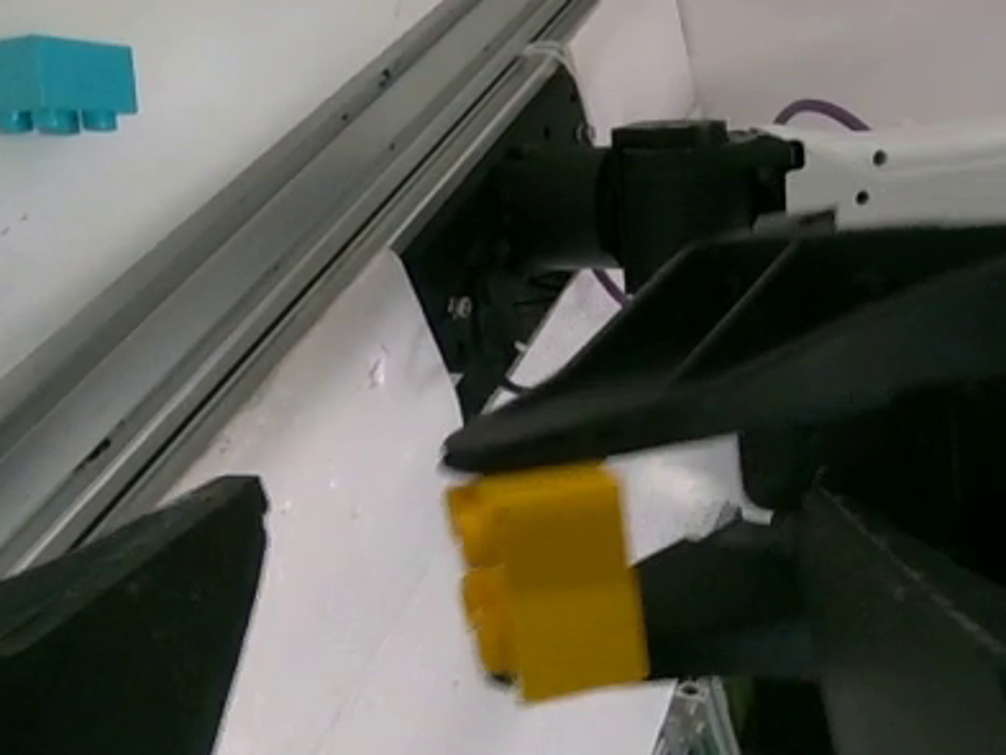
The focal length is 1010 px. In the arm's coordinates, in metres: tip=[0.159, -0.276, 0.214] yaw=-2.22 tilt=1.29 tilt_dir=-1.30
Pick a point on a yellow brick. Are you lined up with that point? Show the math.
Yellow brick: pixel (551, 592)
Going straight down, the gripper lands at: (524, 505)
Gap right in the image: about 0.002 m
Gap up in the image: about -0.013 m
Image right, in the arm's axes = (cos(yaw), sin(yaw)) = (cos(-2.22), sin(-2.22)) = (-0.605, -0.797)
Image up, in the arm's axes = (-sin(yaw), cos(yaw)) = (0.797, -0.605)
Move = gap right * image right + gap up * image up = 0.002 * (-0.605, -0.797) + (-0.013) * (0.797, -0.605) = (-0.012, 0.006) m
Goal = tip + move = (0.159, -0.276) + (-0.012, 0.006) = (0.147, -0.270) m
Distance to move = sqrt((-0.012)^2 + 0.006^2) = 0.013 m
Lined up (within 0.02 m)? 0.013 < 0.02, so yes
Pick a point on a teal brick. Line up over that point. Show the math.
Teal brick: pixel (47, 83)
Going straight down, the gripper lands at: (524, 505)
Gap right in the image: about 0.046 m, after correcting for the viewing angle (in raw pixels, the point is left of the landing spot)
Gap up in the image: about 0.096 m
Image right, in the arm's axes = (cos(yaw), sin(yaw)) = (cos(-2.22), sin(-2.22)) = (-0.605, -0.797)
Image up, in the arm's axes = (-sin(yaw), cos(yaw)) = (0.797, -0.605)
Move = gap right * image right + gap up * image up = 0.046 * (-0.605, -0.797) + 0.096 * (0.797, -0.605) = (0.049, -0.095) m
Goal = tip + move = (0.159, -0.276) + (0.049, -0.095) = (0.208, -0.371) m
Distance to move = sqrt(0.049^2 + (-0.095)^2) = 0.107 m
Lined up before the move (within 0.02 m)? 0.107 >= 0.02, so no
